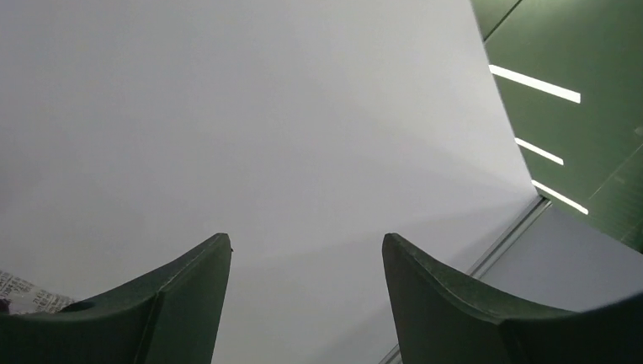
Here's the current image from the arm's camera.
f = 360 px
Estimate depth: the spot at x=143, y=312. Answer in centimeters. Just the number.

7.1

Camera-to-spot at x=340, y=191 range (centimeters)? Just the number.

52.4

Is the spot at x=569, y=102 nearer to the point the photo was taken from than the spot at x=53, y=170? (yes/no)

No.

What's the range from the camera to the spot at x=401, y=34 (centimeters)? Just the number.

45.2

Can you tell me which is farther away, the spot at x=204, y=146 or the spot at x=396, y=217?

spot at x=396, y=217

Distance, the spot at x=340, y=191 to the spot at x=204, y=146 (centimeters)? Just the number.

21.6

